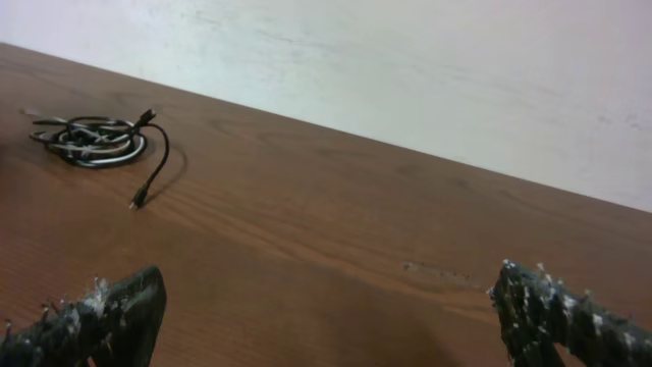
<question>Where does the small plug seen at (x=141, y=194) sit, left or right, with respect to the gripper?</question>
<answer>Left</answer>
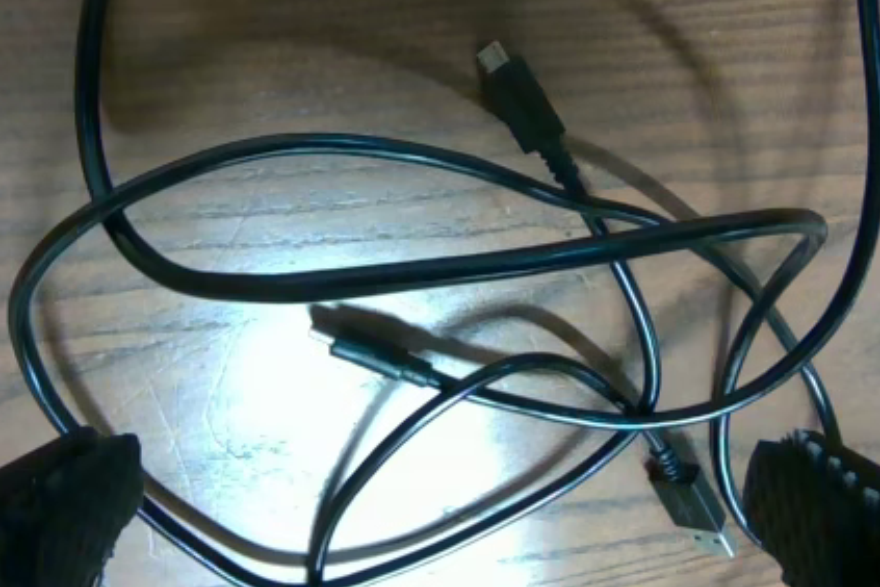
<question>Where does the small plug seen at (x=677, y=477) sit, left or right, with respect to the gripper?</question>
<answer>Right</answer>
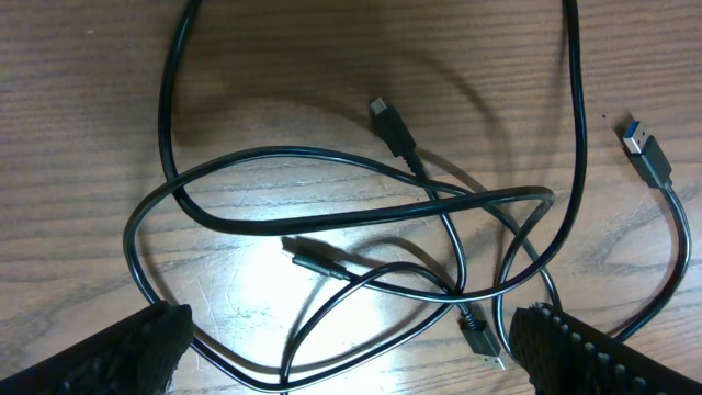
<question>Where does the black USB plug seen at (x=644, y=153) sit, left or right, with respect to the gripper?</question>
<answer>Right</answer>
